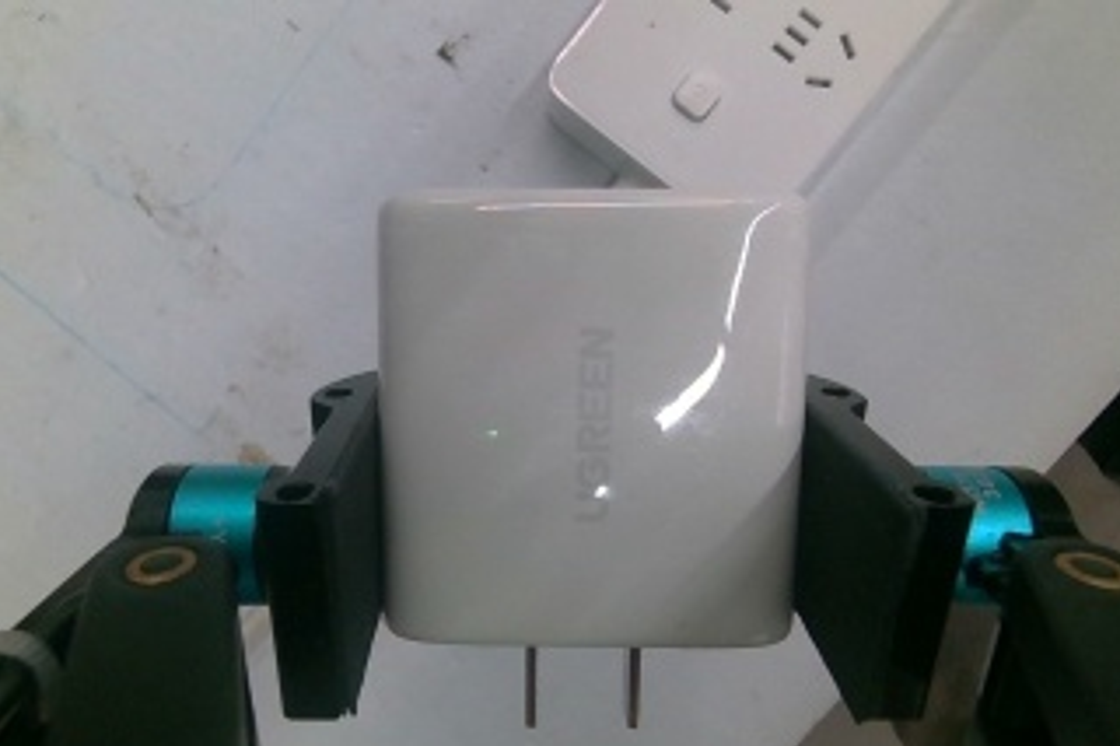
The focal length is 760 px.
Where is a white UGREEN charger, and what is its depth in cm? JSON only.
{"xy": [596, 309], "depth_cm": 8.8}
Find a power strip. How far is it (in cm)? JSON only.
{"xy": [715, 92], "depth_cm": 23.4}
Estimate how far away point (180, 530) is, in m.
0.084
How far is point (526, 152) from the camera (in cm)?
27.0
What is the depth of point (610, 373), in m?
0.089
